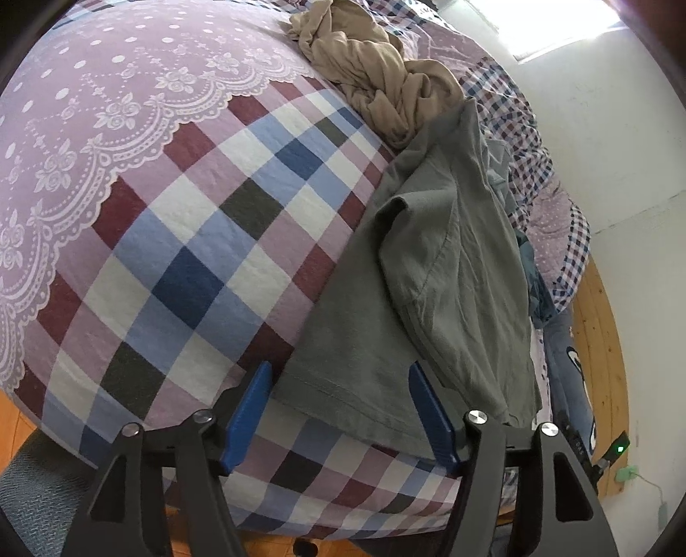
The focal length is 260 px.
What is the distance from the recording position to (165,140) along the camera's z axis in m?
0.09

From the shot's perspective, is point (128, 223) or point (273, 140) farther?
point (273, 140)

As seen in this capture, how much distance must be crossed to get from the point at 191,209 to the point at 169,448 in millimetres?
93

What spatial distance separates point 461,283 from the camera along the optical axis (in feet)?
0.66

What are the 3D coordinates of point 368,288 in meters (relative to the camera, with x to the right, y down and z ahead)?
(0.017, -0.005, 0.148)

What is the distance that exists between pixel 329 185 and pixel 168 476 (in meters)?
0.18

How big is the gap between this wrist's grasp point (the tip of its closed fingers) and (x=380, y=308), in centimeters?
4.4

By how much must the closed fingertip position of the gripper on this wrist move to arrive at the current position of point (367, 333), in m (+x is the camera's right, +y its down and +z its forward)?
(0.017, -0.015, 0.014)

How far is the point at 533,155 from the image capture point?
675mm

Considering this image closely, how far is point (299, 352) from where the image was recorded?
120 mm

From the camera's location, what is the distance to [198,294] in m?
0.10

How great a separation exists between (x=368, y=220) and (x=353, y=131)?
0.301 feet

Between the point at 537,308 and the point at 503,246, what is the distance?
0.54m

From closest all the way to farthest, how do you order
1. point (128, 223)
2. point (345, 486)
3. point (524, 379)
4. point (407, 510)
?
point (128, 223)
point (345, 486)
point (407, 510)
point (524, 379)

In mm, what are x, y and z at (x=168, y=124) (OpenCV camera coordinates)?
(-83, -85, 88)

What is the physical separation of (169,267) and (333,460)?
0.426 ft

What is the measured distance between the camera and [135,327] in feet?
0.26

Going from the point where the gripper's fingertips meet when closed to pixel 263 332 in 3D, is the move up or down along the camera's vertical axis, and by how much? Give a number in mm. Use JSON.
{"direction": "up", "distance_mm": 20}

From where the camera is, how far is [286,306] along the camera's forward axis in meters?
0.12

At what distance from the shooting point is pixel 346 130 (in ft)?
0.58

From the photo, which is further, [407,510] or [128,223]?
[407,510]

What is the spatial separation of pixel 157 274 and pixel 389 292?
0.12 meters

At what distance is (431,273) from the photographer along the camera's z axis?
0.552 feet

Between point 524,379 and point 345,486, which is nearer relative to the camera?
point 345,486

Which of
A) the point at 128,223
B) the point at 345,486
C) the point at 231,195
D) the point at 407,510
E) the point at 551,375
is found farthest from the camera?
the point at 551,375

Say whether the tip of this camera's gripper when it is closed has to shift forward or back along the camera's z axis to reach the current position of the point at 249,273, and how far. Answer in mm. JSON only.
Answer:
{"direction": "back", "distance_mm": 21}

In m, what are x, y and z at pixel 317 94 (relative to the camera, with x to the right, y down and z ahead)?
(-0.016, -0.165, 0.168)
